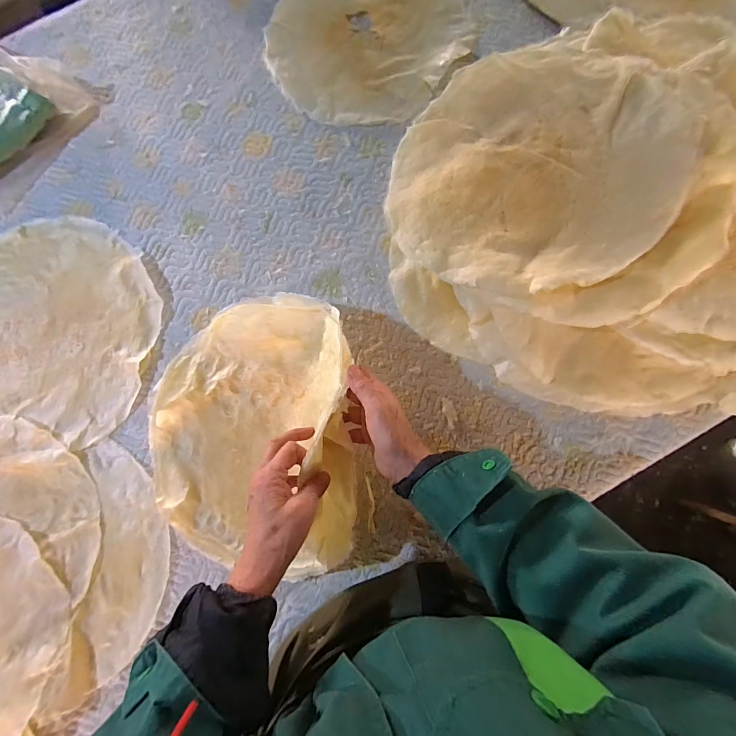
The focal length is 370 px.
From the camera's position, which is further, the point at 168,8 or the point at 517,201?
the point at 168,8

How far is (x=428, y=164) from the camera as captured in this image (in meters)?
0.532

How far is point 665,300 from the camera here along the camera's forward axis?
44.6 cm

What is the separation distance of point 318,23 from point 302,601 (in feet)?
3.121

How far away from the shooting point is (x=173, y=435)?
1.730 feet

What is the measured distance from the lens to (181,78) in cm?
66.5

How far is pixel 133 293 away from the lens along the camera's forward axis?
57.7 centimetres

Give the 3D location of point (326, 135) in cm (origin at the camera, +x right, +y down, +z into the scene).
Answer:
(-7.0, -39.5, 62.4)

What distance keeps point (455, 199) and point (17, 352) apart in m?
0.693

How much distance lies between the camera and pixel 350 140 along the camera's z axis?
2.042ft

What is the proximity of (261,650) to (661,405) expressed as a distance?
1.772 ft

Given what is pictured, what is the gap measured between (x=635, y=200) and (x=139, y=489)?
74.8cm

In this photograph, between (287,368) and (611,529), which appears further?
(287,368)

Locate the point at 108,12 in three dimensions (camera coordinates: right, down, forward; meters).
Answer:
(-0.492, -0.674, 0.697)

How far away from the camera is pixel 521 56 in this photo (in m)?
0.498

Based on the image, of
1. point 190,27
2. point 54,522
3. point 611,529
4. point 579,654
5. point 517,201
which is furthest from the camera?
point 190,27

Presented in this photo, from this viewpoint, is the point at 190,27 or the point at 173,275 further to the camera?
the point at 190,27

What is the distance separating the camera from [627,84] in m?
0.464

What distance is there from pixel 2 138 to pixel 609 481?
1.079 metres

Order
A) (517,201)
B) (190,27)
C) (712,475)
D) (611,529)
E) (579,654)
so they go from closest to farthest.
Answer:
(579,654), (611,529), (517,201), (190,27), (712,475)

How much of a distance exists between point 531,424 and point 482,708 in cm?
39.8

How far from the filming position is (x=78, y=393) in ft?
1.804

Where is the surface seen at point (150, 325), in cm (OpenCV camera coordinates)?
(-33.5, -6.5, 56.6)
